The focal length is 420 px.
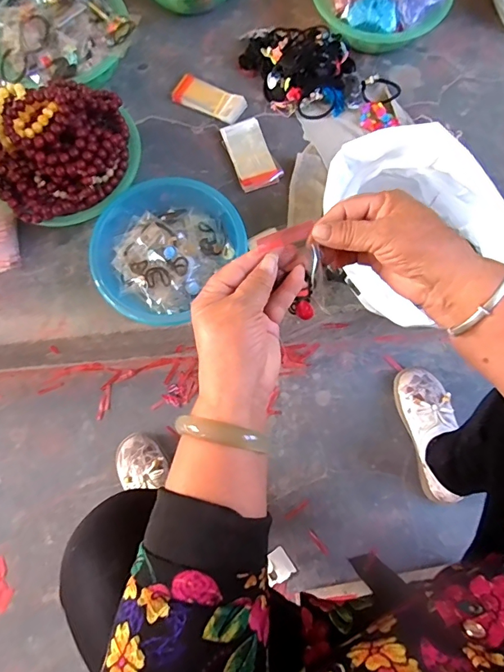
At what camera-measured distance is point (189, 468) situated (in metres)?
0.280

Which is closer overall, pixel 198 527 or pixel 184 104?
pixel 198 527

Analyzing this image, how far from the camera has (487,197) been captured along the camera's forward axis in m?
0.540

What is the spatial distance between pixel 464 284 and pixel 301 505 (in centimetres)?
58.2

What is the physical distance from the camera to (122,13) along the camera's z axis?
74.4 cm

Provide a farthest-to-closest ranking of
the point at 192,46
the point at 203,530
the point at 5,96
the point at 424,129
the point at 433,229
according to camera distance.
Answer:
the point at 192,46 > the point at 5,96 > the point at 424,129 > the point at 433,229 > the point at 203,530

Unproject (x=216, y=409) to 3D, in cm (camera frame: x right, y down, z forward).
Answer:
(-2.4, 5.0, 28.4)

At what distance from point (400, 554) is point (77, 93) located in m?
0.915

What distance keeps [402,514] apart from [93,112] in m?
0.846

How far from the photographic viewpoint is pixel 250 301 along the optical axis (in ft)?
0.980

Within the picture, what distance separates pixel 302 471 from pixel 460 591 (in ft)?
1.660

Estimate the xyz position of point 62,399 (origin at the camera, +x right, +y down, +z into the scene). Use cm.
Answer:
(-37.1, 12.5, 81.9)

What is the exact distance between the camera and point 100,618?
30.8 cm

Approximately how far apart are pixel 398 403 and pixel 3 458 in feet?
2.511

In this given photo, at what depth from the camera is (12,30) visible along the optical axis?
2.261 ft

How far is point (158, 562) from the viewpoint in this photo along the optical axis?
26.5 centimetres

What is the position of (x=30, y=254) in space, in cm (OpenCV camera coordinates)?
(-37.1, -13.6, 70.2)

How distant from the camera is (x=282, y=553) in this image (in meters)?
0.743

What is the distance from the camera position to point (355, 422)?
80.7 cm

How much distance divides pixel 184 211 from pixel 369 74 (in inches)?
17.23

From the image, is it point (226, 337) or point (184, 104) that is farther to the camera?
point (184, 104)

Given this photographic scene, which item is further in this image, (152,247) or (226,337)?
(152,247)

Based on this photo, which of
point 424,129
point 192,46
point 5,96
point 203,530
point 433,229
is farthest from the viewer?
point 192,46
